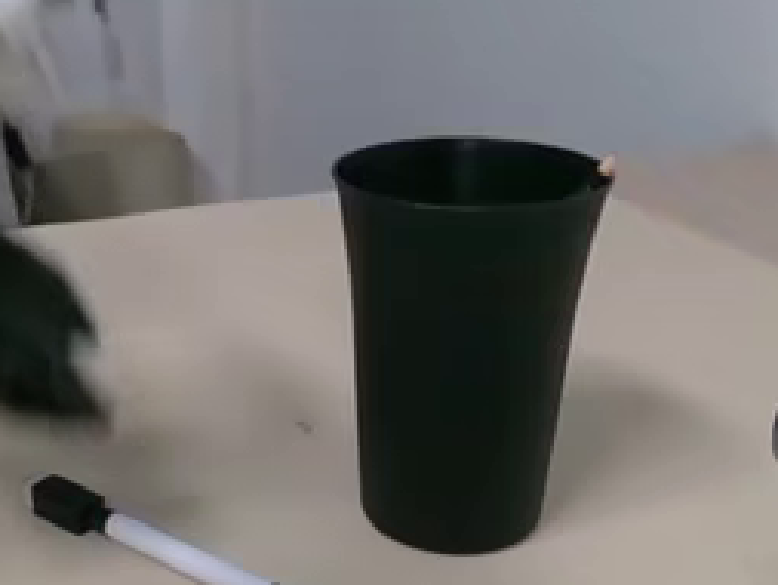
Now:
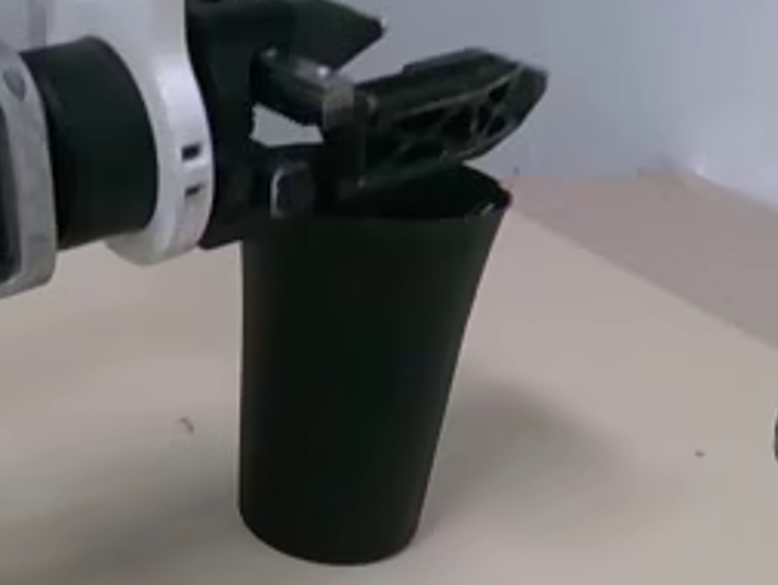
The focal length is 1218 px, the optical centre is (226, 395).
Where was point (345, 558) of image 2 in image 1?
[469, 548]
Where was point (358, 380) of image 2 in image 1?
[474, 364]
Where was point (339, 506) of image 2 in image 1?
[464, 492]
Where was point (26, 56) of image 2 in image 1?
moved
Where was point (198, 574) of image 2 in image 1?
[327, 569]
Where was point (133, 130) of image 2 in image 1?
moved
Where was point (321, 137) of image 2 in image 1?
moved
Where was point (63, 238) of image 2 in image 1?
moved
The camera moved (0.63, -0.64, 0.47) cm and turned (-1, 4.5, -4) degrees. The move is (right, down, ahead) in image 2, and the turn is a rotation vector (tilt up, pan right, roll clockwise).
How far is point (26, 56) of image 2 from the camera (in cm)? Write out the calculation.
Same point in image 1: it moved, so can't triangulate
Depth by eye ~ 26.8 cm
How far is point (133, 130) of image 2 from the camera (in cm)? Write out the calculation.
Same point in image 1: it moved, so can't triangulate
Depth by eye ~ 26.6 cm
